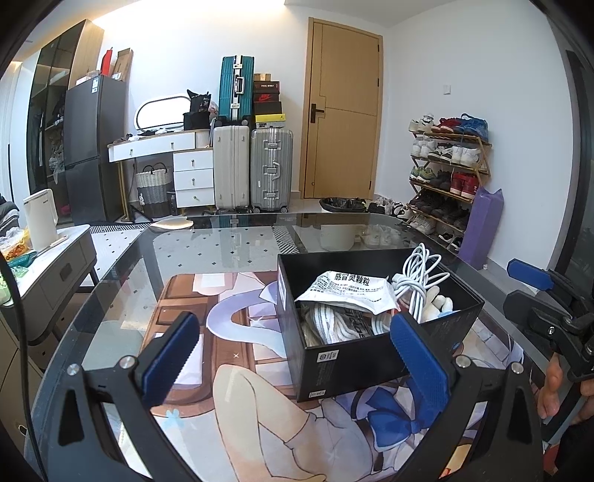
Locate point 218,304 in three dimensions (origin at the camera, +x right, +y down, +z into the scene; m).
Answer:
(-0.091, 0.069, 0.255)

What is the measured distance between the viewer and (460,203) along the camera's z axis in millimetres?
1357

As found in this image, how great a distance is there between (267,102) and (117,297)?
1931 mm

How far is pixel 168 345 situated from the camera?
7.3 cm

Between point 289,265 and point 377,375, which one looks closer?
point 377,375

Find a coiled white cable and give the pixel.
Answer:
(418, 274)

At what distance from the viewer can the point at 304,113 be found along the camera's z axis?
206.3 centimetres

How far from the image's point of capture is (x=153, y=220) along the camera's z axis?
1.768 m

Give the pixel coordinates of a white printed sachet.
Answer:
[349,293]

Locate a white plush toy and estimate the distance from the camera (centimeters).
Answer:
(438,304), 19.1 centimeters

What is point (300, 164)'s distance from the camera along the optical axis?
2.314 meters

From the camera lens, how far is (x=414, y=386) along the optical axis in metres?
0.159

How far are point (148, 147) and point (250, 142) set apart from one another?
0.880 meters

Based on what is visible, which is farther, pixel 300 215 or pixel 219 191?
pixel 219 191

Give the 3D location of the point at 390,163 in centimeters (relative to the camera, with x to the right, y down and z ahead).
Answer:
(105.4, -92.4, 225.5)

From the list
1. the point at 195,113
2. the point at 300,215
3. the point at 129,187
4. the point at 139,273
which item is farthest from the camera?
the point at 129,187

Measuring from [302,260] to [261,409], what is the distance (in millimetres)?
141

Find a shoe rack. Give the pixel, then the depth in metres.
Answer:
(445, 178), 1.379 metres

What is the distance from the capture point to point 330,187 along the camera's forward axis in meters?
2.510

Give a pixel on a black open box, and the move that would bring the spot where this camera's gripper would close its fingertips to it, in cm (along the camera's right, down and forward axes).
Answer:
(345, 367), offset (3.4, 4.7, 0.6)

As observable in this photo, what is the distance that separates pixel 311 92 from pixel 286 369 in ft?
8.091

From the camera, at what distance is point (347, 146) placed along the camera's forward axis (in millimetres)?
2322

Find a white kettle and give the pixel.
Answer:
(39, 218)
